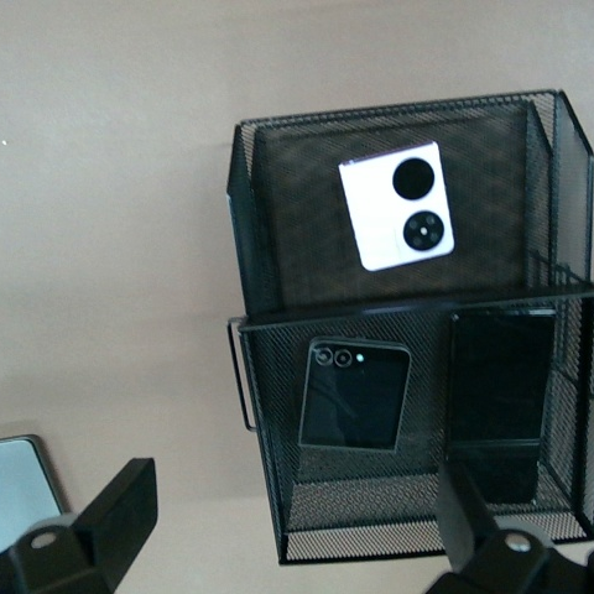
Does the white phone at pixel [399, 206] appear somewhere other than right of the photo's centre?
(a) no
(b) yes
(a) no
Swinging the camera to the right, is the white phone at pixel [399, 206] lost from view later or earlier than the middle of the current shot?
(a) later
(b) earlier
(a) later
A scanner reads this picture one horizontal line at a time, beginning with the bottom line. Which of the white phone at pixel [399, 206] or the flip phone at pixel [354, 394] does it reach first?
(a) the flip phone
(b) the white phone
(a) the flip phone
